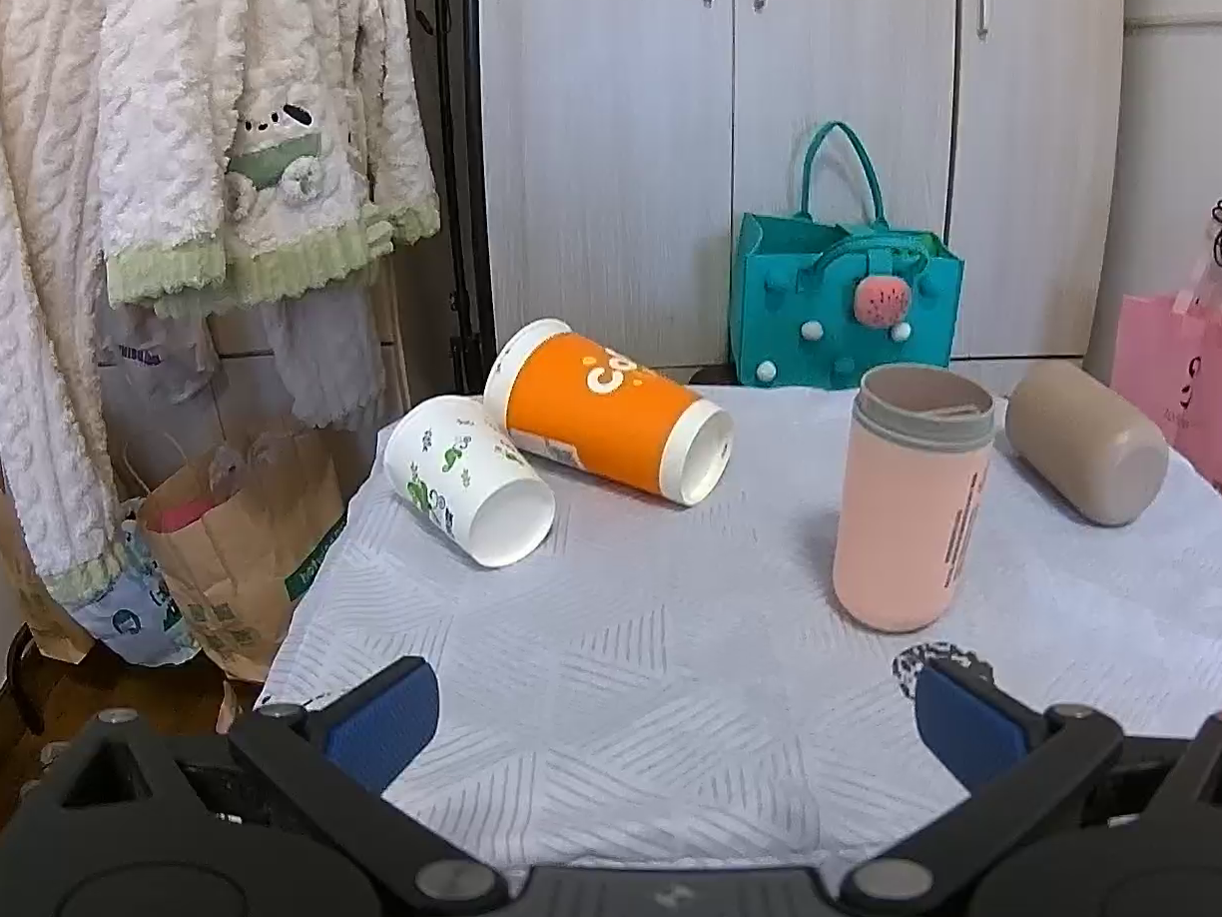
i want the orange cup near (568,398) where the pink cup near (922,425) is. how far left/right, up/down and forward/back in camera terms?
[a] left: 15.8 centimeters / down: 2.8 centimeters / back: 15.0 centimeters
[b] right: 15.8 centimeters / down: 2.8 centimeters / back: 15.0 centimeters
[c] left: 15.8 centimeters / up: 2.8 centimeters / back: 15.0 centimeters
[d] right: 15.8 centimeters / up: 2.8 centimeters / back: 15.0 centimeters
b
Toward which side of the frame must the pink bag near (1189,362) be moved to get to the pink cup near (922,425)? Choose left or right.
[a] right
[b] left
b
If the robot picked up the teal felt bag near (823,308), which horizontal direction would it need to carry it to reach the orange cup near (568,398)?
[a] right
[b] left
b
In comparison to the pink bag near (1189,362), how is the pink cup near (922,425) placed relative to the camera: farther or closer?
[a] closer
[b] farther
a
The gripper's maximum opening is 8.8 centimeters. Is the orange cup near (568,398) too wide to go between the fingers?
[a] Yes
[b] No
b
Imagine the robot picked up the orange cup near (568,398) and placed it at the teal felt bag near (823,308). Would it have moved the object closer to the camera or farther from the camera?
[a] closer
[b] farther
b
